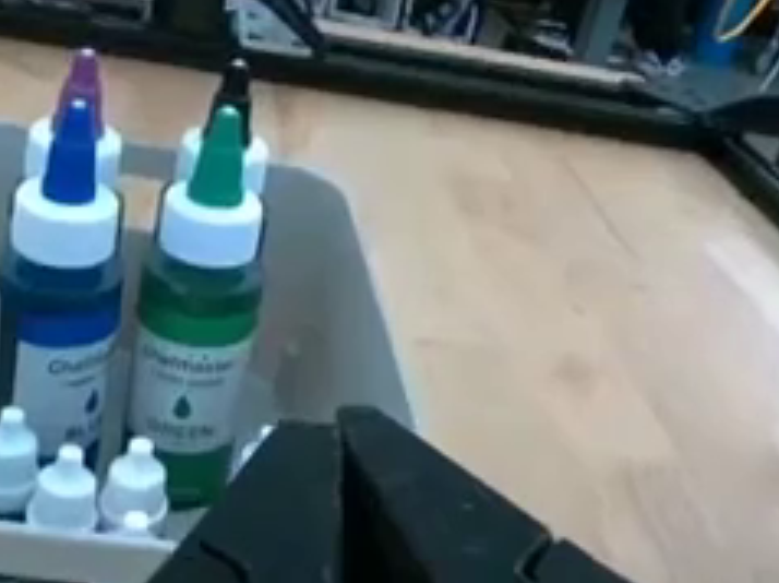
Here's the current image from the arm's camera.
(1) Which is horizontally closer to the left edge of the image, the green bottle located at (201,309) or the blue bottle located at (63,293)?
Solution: The blue bottle.
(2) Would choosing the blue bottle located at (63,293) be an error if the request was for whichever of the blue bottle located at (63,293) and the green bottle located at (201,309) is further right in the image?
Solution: Yes.
